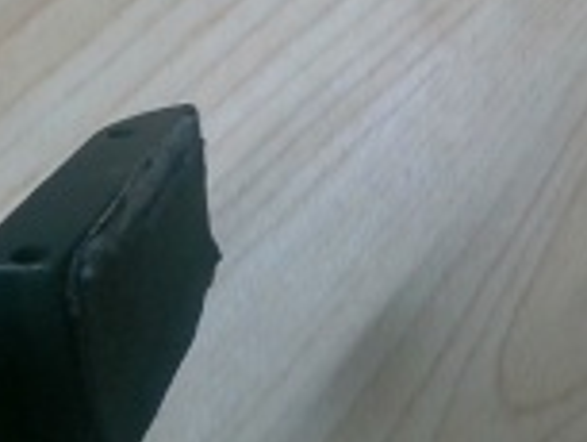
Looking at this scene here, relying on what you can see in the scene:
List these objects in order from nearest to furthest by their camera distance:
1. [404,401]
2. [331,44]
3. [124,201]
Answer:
1. [124,201]
2. [404,401]
3. [331,44]

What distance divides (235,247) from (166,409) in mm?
27

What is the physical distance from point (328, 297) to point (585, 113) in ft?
0.163

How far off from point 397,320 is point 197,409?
33mm

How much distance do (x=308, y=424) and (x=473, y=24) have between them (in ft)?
0.228

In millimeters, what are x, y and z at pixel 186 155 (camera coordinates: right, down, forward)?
(-12, -8, 103)

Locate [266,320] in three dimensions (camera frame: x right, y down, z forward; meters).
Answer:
(-0.004, 0.015, 0.132)

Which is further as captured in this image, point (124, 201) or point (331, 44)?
point (331, 44)

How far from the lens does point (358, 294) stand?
0.422ft

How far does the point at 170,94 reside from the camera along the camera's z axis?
15.1 centimetres

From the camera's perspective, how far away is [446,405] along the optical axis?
0.393ft

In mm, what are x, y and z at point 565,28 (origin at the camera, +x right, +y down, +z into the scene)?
(45, -32, 131)

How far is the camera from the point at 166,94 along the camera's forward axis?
15.1cm

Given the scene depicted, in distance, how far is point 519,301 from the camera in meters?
0.121

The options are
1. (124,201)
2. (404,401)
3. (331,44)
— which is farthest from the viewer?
(331,44)

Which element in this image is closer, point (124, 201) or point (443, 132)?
point (124, 201)

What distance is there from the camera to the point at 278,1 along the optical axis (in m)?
0.150

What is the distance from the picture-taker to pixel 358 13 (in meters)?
0.144

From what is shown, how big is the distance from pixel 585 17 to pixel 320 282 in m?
0.061

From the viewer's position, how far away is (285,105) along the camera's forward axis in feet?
0.468

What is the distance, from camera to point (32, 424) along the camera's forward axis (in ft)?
0.269

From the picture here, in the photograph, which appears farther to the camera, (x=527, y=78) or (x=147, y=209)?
(x=527, y=78)
